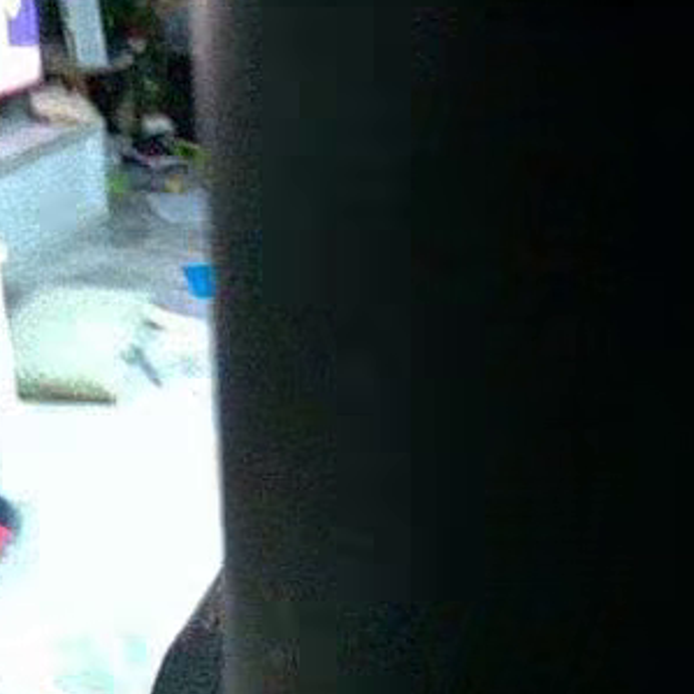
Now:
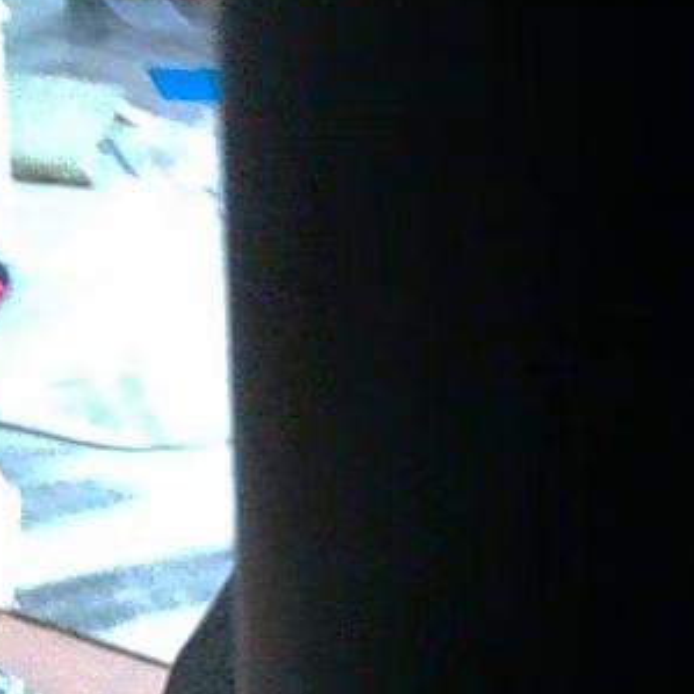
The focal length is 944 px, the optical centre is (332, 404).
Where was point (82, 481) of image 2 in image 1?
out of view
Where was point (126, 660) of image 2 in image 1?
out of view
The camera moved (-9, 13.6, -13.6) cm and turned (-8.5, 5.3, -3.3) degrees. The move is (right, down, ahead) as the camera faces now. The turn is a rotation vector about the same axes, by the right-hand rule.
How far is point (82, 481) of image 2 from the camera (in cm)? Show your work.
In image 1: out of view, so can't triangulate
Depth: about 120.8 cm
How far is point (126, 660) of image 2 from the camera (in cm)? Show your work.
In image 1: out of view, so can't triangulate
Depth: about 101.2 cm
